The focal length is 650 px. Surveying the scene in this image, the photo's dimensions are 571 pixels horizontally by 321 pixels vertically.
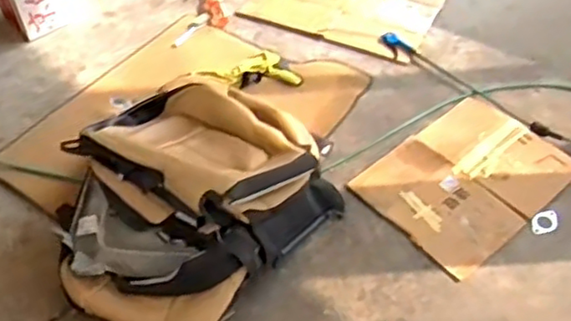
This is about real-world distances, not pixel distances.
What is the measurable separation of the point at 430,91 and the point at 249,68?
66.4 cm

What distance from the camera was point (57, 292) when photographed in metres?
1.887

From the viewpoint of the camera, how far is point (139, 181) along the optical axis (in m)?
1.795

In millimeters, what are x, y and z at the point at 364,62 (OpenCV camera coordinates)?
(294, -367, 2423)

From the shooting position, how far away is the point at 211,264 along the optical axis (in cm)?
172.1

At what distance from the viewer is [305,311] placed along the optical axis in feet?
5.911

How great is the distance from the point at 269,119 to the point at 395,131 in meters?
0.464

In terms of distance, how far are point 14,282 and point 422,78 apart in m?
1.524

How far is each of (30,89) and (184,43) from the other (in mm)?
597

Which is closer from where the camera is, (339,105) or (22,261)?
(22,261)

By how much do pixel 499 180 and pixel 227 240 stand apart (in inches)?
36.62

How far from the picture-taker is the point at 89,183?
1.963m

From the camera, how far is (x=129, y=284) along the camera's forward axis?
1755mm

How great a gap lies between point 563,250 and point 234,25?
4.818 feet

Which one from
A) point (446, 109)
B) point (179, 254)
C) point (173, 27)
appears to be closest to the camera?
point (179, 254)

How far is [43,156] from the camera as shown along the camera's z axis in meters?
2.116

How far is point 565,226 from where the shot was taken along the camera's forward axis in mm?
2023

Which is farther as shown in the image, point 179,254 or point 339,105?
point 339,105

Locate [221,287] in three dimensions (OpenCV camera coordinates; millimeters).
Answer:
(-172, 340, 1737)

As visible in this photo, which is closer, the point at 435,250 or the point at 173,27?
the point at 435,250

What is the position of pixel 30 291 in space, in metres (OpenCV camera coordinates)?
(-0.737, 0.378, 1.888)

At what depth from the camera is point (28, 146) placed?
2.141 m

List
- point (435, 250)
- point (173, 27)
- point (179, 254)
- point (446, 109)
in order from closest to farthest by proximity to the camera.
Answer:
point (179, 254)
point (435, 250)
point (446, 109)
point (173, 27)
